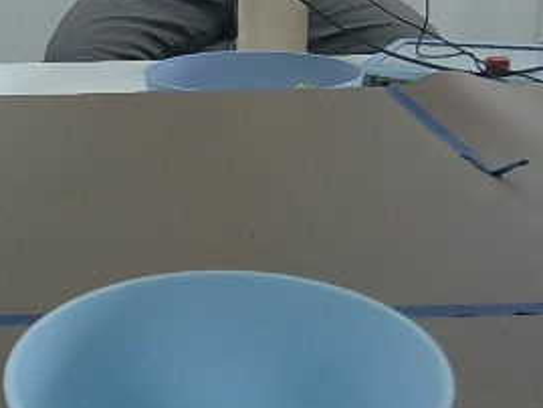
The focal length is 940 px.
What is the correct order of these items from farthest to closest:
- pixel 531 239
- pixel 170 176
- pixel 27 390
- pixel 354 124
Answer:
pixel 354 124 > pixel 170 176 > pixel 531 239 > pixel 27 390

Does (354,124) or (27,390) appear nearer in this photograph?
(27,390)

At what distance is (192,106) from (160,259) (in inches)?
11.29

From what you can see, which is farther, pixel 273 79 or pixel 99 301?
pixel 273 79

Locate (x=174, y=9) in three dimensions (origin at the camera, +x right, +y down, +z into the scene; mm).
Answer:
(-162, -326, 1557)

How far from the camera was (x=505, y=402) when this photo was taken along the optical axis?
1.054 ft

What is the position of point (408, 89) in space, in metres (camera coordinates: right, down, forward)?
(0.105, -0.089, 0.744)

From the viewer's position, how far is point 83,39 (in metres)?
1.44

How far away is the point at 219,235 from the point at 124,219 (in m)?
0.05

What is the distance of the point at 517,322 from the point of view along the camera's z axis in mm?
378

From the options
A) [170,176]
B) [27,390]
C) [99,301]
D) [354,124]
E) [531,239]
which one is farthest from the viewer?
[354,124]

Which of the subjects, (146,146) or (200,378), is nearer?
(200,378)

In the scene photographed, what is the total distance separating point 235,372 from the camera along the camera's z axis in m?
0.20

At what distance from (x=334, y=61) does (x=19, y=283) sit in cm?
56.0

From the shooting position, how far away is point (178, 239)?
45.0cm

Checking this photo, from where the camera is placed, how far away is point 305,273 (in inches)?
16.35

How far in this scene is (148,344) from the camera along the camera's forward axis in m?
0.19

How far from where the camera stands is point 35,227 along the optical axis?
1.507ft

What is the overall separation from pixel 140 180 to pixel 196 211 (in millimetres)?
60

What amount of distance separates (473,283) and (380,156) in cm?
18.4

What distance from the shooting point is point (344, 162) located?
571 mm

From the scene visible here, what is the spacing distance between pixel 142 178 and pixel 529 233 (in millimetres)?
210

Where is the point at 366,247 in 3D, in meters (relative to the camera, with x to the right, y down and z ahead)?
(0.043, 0.020, 0.445)
